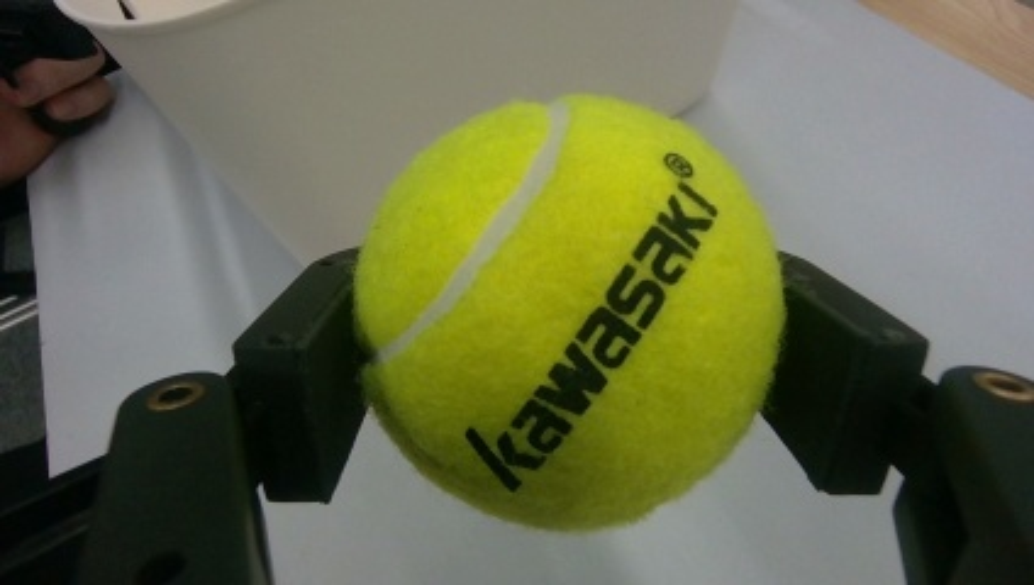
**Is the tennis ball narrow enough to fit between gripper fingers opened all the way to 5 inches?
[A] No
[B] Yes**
B

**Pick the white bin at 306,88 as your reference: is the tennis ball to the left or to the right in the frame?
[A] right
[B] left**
A

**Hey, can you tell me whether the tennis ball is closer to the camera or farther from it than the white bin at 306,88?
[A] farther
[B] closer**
B

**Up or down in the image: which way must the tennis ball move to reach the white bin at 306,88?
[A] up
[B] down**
A

